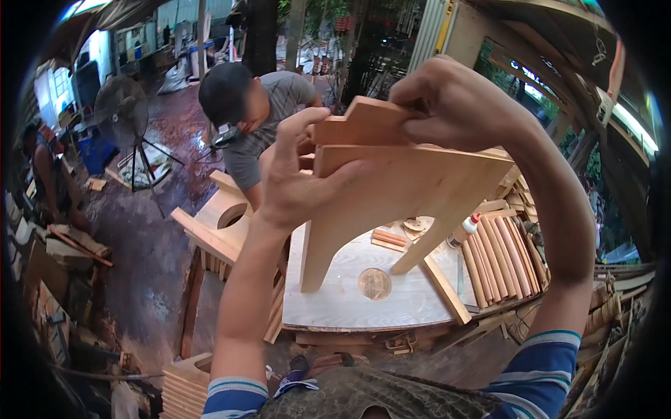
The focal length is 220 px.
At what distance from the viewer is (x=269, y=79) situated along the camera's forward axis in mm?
707

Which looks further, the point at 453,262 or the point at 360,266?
the point at 453,262

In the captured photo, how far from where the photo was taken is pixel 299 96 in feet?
2.594

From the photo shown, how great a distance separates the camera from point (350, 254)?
742 mm

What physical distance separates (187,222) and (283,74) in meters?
0.782

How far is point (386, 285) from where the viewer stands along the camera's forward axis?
0.679 m

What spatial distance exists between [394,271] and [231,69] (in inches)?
31.77

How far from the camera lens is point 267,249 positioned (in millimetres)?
237

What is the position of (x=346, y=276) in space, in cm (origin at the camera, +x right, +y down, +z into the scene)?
(3.6, 23.3, 67.7)

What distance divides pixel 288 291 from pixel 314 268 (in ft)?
0.649

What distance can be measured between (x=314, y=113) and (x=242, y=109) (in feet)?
1.522

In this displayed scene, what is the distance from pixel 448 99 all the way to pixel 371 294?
632 mm

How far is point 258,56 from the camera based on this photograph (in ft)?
5.555

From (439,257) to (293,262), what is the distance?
56.3cm

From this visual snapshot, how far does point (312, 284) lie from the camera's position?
55.3cm

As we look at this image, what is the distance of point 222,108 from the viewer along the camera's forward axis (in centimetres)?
50.3

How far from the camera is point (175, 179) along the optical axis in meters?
1.999

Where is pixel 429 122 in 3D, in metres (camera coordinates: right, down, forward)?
(0.079, -0.070, 0.160)

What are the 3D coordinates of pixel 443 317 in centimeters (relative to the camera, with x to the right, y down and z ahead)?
(37.7, 39.1, 60.9)
